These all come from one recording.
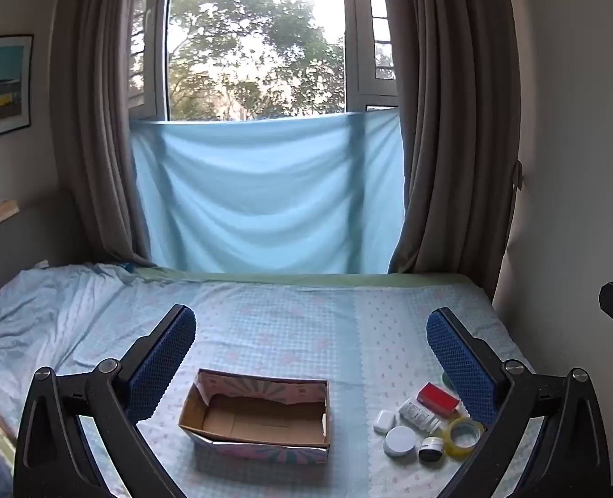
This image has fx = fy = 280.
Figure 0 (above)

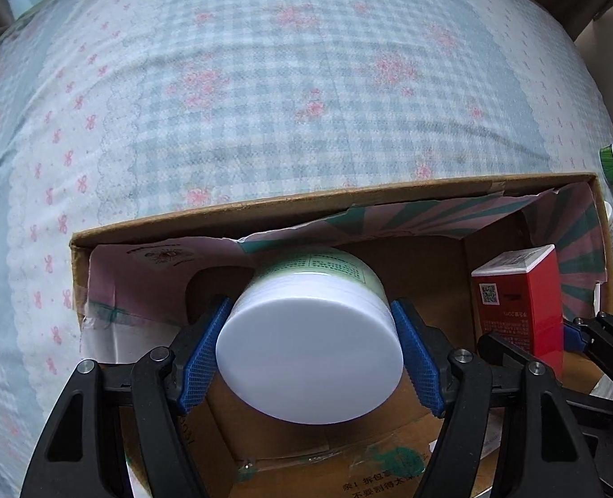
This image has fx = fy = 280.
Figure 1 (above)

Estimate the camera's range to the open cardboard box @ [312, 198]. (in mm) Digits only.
91
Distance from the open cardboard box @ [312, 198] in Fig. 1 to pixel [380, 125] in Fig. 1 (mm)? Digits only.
128
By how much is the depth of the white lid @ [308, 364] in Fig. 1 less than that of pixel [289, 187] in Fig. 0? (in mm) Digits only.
1002
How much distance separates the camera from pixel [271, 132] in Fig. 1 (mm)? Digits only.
170
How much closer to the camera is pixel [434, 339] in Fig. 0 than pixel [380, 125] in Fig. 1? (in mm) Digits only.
80
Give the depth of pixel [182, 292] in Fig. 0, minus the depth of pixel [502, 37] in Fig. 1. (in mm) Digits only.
738
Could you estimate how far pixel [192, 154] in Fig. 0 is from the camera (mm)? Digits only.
1048
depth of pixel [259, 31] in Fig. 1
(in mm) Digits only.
179
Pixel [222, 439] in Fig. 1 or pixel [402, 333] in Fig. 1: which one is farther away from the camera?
pixel [222, 439] in Fig. 1
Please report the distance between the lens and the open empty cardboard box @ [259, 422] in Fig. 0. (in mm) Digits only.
552
